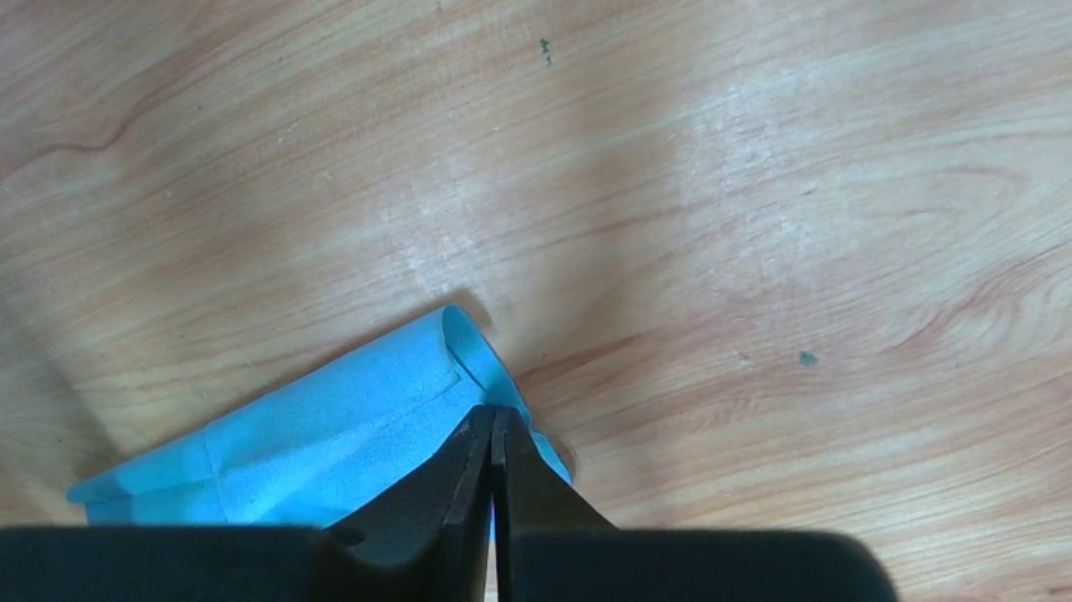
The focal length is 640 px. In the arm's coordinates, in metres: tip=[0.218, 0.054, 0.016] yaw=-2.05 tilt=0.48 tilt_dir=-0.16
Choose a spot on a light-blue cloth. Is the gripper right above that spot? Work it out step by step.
Light-blue cloth: pixel (301, 455)
Where the gripper would land: (497, 417)
Error right in the picture ≈ -0.049 m
Error up in the picture ≈ -0.012 m
Picture right, in the arm's axes = (cos(yaw), sin(yaw)) = (cos(-2.05), sin(-2.05)) = (-0.461, -0.887)
Picture up, in the arm's axes = (-sin(yaw), cos(yaw)) = (0.887, -0.461)
Move = error right × picture right + error up × picture up = -0.049 × (-0.461, -0.887) + (-0.012) × (0.887, -0.461) = (0.012, 0.049) m
Goal = tip + move = (0.218, 0.054) + (0.012, 0.049) = (0.230, 0.103) m
Distance to move = √(0.012² + 0.049²) = 0.050 m
Lined up (within 0.02 m)? 0.050 ≥ 0.02, so no
